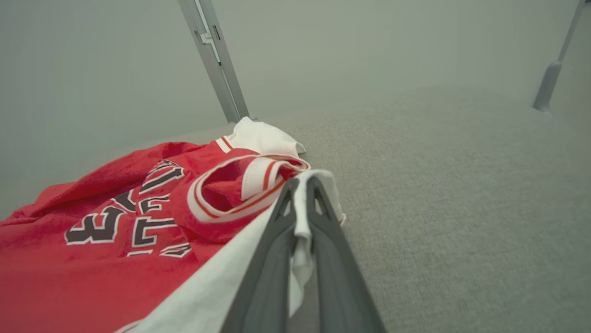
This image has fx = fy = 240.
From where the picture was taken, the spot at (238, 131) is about 13 inches away.
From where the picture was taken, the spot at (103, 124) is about 29 inches away.
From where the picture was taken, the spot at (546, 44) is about 26 inches away.
